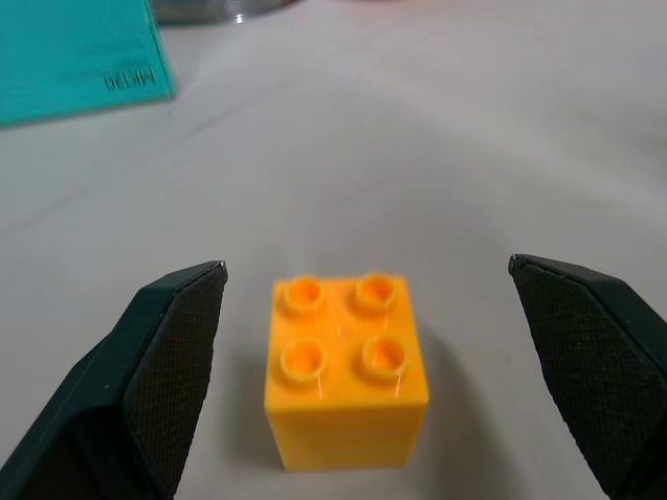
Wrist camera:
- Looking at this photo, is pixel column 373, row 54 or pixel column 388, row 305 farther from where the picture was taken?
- Pixel column 373, row 54.
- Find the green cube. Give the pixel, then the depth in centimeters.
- This image doesn't seem to have a green cube in it.
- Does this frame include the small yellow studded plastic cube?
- Yes.
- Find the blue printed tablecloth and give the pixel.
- I can't answer that: there isn't a blue printed tablecloth in the photo.
